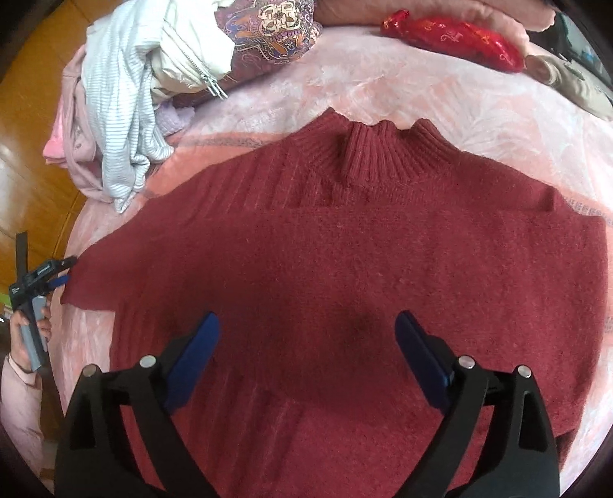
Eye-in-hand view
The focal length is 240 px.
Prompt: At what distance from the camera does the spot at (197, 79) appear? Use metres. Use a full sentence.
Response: In this image, the depth of the spot at (197, 79) is roughly 0.229 metres.

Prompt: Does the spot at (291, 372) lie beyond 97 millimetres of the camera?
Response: yes

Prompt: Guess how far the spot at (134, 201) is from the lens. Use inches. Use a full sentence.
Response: The spot at (134, 201) has a depth from the camera of 12.6 inches.

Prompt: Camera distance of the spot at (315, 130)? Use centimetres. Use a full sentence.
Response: The z-distance from the camera to the spot at (315, 130) is 20.7 centimetres.

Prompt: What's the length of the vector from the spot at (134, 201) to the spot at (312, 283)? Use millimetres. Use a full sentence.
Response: From the spot at (134, 201) to the spot at (312, 283) it is 363 millimetres.

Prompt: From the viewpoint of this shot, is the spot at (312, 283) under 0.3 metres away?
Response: yes

